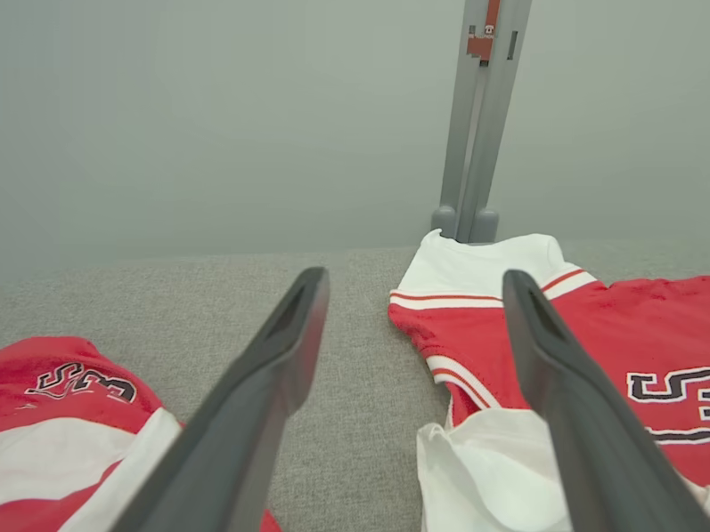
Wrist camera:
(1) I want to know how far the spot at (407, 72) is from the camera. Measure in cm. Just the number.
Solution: 56.4
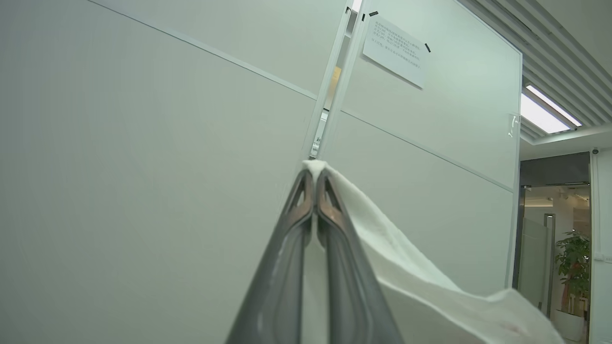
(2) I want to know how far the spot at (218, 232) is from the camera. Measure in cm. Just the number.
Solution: 63.0
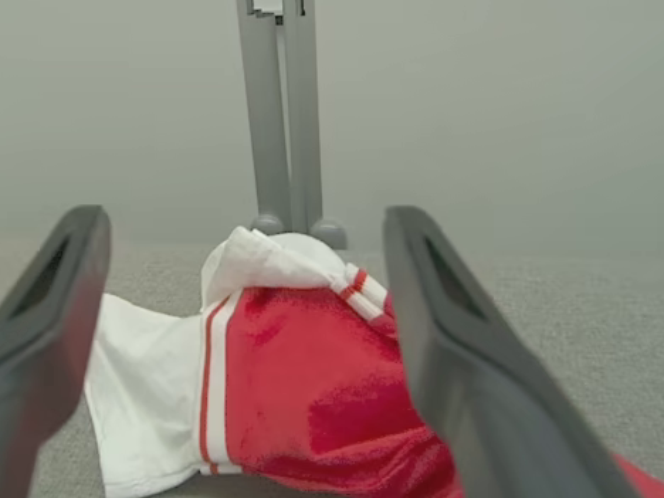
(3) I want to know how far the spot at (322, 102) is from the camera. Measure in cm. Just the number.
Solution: 72.6
